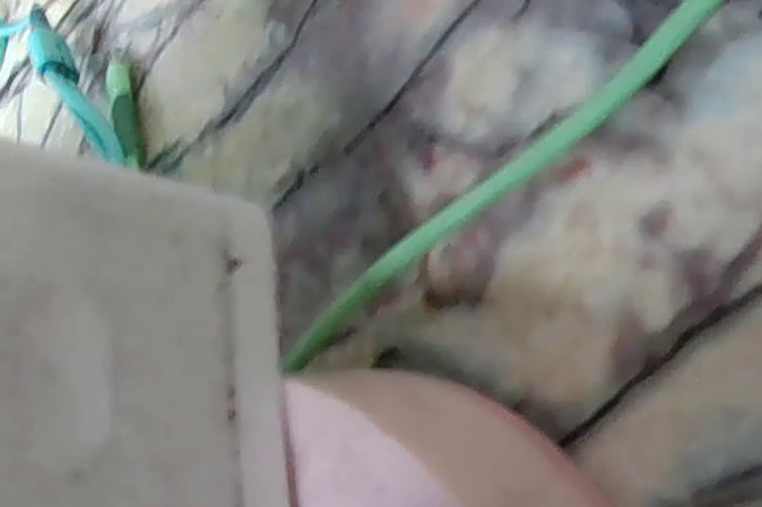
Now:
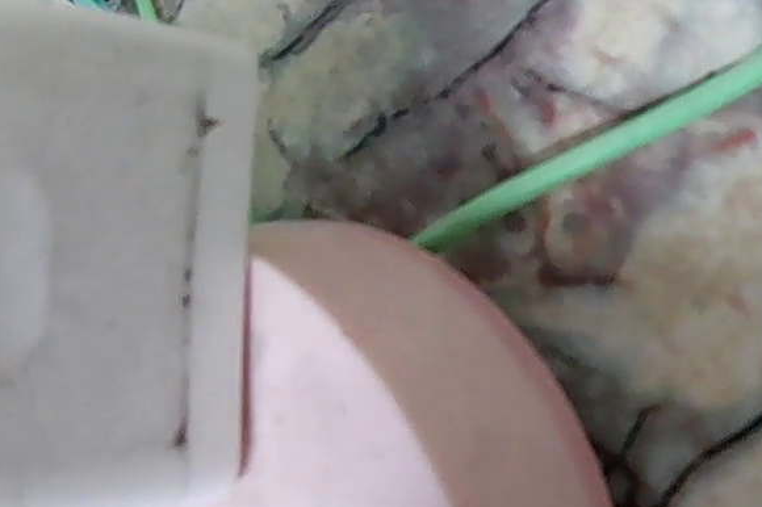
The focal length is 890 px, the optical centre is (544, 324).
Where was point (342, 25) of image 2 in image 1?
[269, 95]
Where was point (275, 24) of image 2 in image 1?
[217, 97]
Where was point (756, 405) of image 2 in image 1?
[598, 397]
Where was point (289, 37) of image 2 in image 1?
[228, 108]
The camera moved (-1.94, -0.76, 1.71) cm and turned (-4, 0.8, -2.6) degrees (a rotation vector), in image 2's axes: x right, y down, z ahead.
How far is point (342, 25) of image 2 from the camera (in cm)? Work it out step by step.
In image 1: (269, 95)
Lens distortion: too large to triangulate
Depth ~ 14.4 cm
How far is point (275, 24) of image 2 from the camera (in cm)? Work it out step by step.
In image 1: (217, 97)
Lens distortion: too large to triangulate
Depth ~ 15.5 cm
